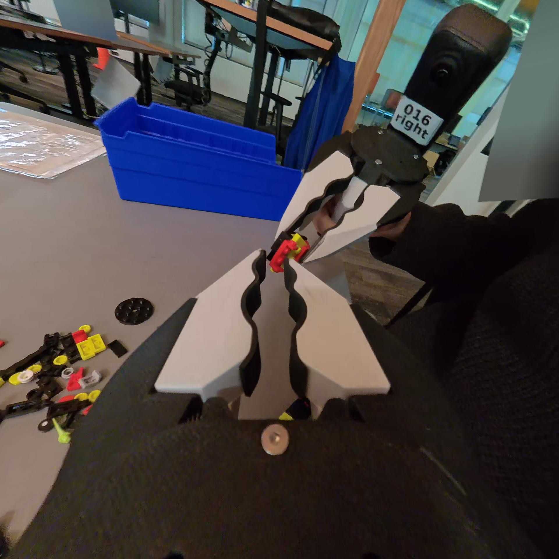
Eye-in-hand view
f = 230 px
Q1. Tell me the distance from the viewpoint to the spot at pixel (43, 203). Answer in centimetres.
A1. 30.6cm

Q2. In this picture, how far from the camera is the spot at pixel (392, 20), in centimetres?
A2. 190.2cm

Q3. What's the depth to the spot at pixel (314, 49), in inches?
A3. 51.3in

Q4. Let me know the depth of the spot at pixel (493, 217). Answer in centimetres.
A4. 27.5cm

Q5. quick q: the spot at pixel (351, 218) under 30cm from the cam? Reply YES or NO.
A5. YES

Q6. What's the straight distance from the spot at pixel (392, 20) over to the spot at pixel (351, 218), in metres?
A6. 2.821m

